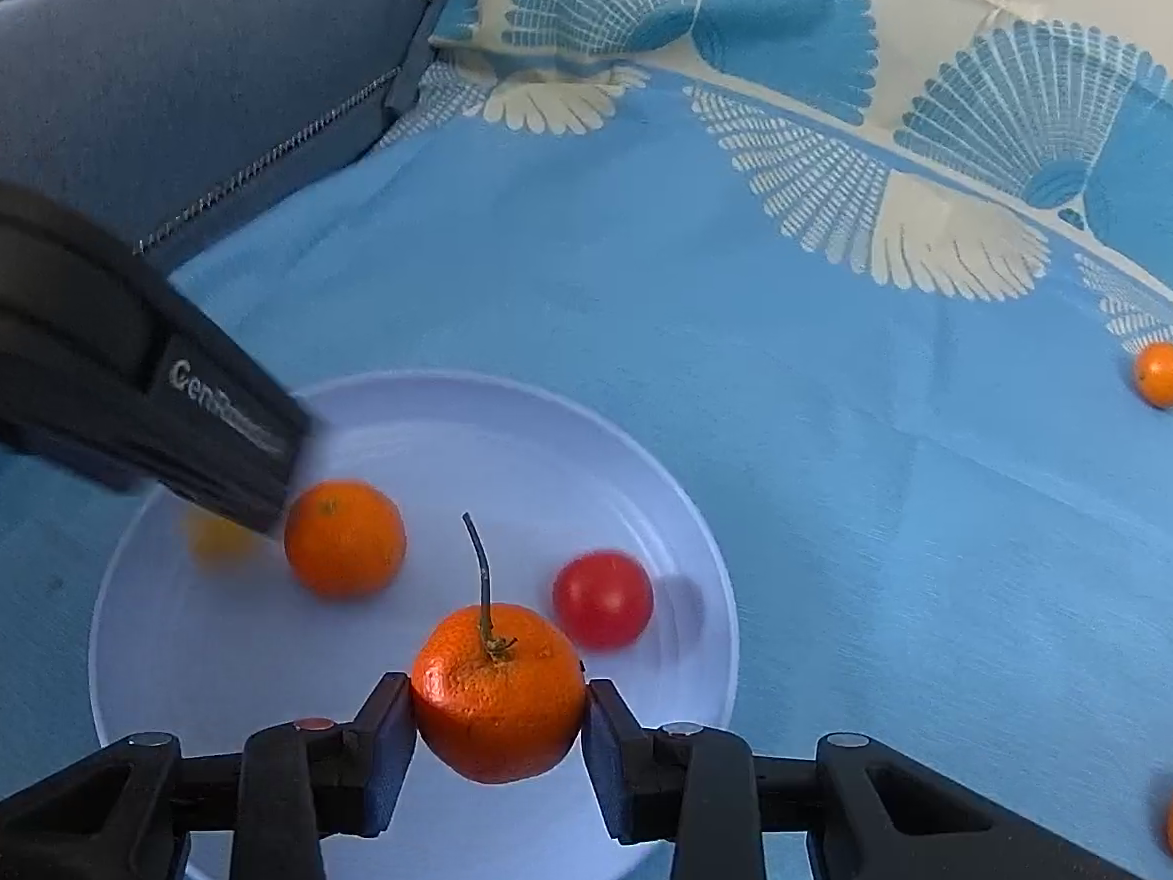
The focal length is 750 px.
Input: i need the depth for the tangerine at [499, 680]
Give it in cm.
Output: 11.9 cm
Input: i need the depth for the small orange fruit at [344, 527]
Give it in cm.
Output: 22.5 cm
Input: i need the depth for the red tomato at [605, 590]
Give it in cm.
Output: 22.1 cm
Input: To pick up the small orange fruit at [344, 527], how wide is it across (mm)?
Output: 38 mm
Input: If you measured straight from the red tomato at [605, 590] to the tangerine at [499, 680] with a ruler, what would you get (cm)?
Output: 10.7 cm
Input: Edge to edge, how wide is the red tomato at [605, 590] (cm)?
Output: 3.1 cm
